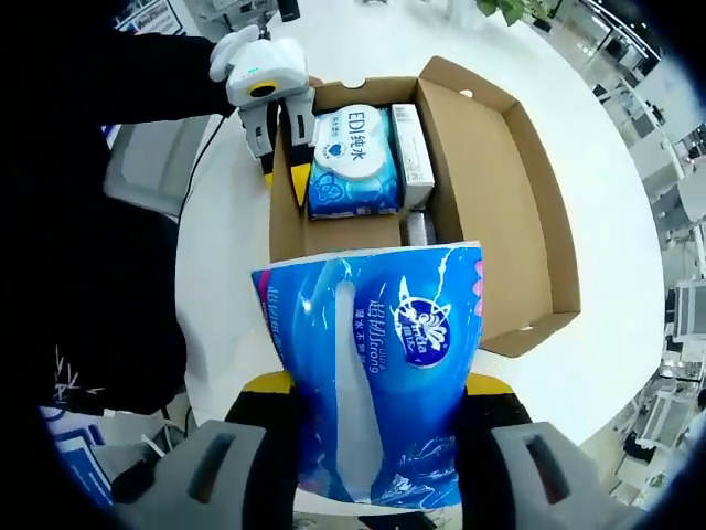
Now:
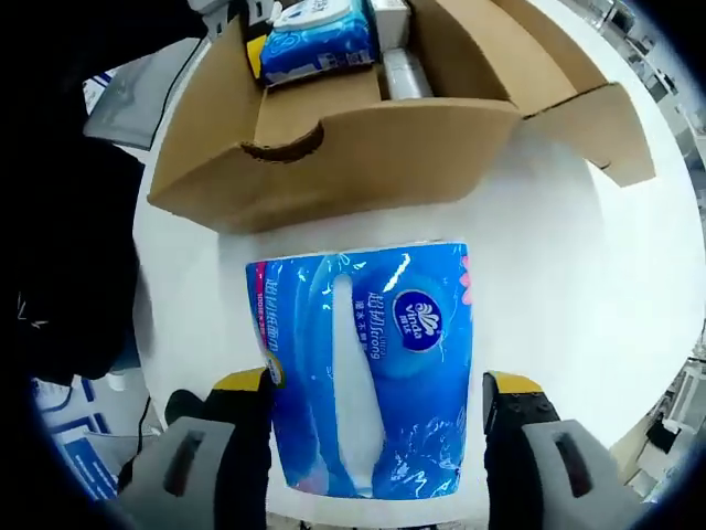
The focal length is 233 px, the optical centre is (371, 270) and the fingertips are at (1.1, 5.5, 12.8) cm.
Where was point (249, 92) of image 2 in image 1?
[296, 221]
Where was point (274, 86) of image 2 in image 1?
[316, 219]
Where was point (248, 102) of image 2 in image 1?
[297, 232]
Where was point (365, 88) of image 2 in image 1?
[389, 237]
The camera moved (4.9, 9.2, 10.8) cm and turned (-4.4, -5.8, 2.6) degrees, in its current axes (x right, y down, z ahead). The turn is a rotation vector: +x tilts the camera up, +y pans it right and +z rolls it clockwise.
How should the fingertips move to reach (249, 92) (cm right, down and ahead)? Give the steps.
Same point in image 1: (296, 221)
Lens distortion: too large to triangulate
Depth by eye ≈ 14.3 cm
Right of the camera ≈ -11.0 cm
Down from the camera ≈ -16.2 cm
Offset = (right, down, depth) − fingertips = (-11.0, -16.2, 14.3) − (1.1, 5.5, 12.8) = (-12.1, -21.7, 1.5) cm
Between the fingers? no
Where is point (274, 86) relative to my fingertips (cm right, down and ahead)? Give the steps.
Same point in image 1: (316, 219)
Lens distortion: too large to triangulate
Depth by eye ≈ 15.5 cm
Right of the camera ≈ -9.2 cm
Down from the camera ≈ -17.5 cm
Offset = (right, down, depth) − fingertips = (-9.2, -17.5, 15.5) − (1.1, 5.5, 12.8) = (-10.3, -23.0, 2.7) cm
Between the fingers? no
